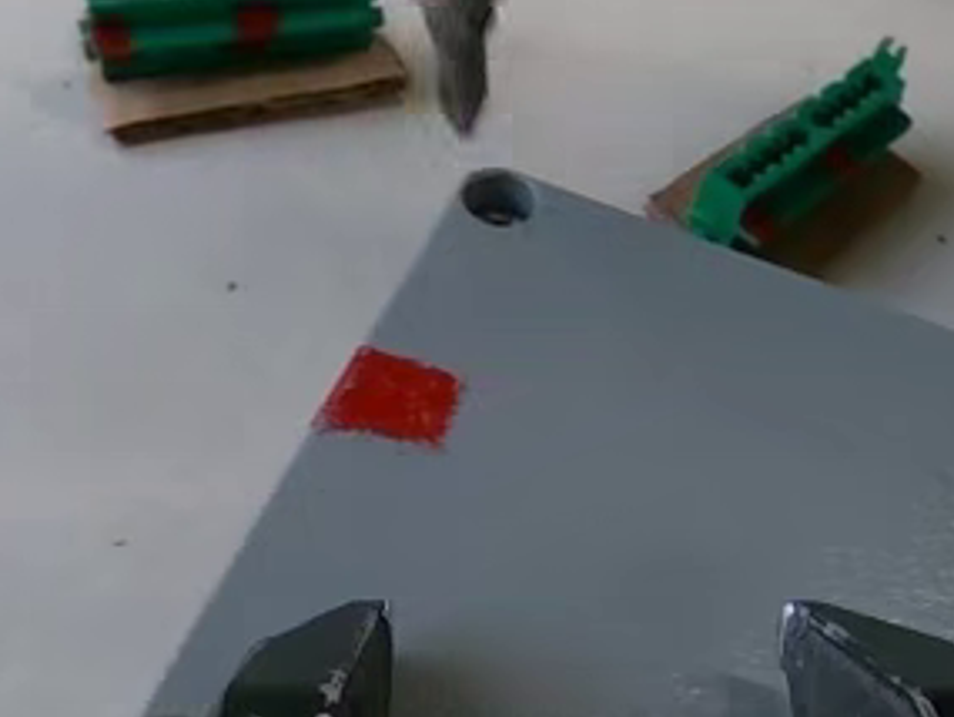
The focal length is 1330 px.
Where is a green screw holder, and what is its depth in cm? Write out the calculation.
Position in the image: (805, 155)
Opposite edges: (780, 118), (836, 193)
Span in pixels = √((836 - 780)² + (193 - 118)²) = 94 px
True span ≈ 1.5 cm
Distance from the camera = focal length × true span / span in pixels = 1330 × 1.5 / 94 = 21.2 cm
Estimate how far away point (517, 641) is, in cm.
10.9
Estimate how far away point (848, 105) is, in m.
0.21
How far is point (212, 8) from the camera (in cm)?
21.1
